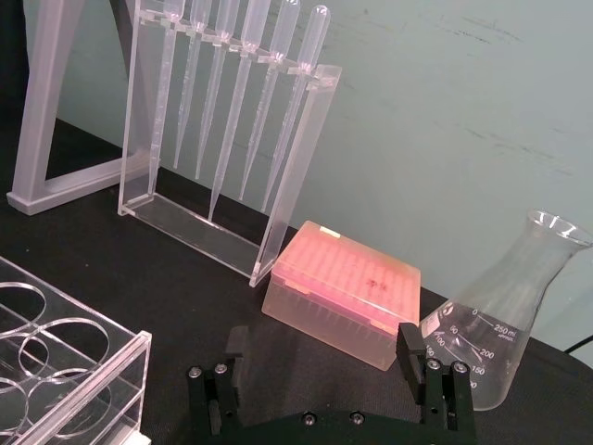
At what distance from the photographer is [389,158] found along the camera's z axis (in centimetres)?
65.9

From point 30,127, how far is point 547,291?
84.2 cm

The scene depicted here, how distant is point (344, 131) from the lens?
66.5 cm

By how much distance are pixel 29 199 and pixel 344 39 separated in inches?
20.17

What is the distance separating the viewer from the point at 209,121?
301 mm

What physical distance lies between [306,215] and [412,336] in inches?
24.34

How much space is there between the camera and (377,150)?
66.0 centimetres

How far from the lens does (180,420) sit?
0.680 ft

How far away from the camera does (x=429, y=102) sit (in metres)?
0.599

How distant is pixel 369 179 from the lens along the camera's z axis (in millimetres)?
690

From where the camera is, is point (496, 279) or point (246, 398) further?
point (496, 279)

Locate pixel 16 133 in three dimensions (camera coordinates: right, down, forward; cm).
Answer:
(-32.3, -10.3, 41.8)

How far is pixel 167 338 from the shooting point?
250 mm

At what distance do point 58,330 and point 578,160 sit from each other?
0.705m

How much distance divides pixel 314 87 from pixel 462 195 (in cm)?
49.0

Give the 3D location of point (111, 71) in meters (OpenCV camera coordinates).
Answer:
(-0.386, -0.318, 0.760)

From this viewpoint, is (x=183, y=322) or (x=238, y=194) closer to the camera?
(x=183, y=322)

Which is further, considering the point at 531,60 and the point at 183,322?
the point at 531,60

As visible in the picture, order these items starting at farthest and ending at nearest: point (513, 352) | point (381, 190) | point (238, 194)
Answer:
point (238, 194)
point (381, 190)
point (513, 352)

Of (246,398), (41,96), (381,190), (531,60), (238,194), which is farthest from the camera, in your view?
(238,194)

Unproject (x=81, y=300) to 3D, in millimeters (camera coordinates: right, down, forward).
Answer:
(-152, 55, 256)

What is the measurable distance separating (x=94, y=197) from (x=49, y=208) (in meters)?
0.045

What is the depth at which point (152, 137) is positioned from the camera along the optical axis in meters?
0.324
